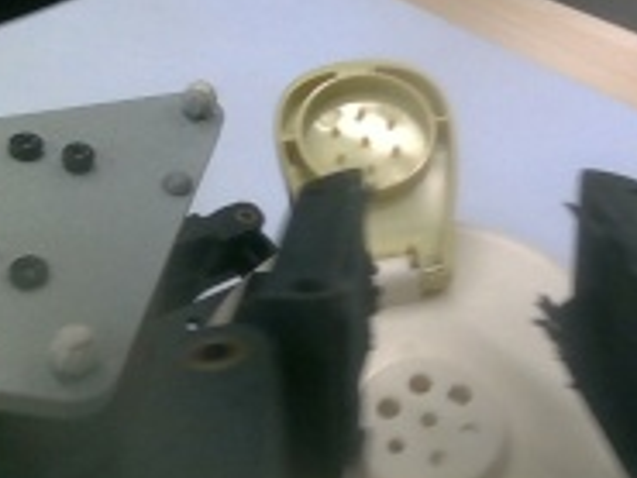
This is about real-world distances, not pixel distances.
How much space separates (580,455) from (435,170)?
54 mm

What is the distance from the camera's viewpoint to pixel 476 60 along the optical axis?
39.7 centimetres

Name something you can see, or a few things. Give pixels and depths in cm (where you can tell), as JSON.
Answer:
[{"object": "flip-top cap", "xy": [366, 156]}, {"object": "cream shaker container", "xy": [452, 462], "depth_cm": 10.8}]

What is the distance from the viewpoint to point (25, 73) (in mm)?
420

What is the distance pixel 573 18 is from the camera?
46.4cm

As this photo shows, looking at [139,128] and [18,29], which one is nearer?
[139,128]

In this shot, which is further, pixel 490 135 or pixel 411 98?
pixel 490 135

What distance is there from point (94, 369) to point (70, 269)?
0.60 inches

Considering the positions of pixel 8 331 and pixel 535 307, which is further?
pixel 535 307

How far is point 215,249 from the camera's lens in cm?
18.2

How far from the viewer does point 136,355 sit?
0.092m

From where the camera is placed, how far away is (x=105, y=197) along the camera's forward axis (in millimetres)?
105

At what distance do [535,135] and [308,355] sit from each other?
11.65 inches

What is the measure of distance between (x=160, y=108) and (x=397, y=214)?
42 mm

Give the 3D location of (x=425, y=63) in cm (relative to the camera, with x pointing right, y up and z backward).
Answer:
(5.8, 9.6, -39.8)

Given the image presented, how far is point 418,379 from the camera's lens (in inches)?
4.68

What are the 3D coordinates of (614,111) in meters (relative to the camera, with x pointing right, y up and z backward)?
(0.146, 0.063, -0.353)

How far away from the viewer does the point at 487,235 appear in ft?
0.454
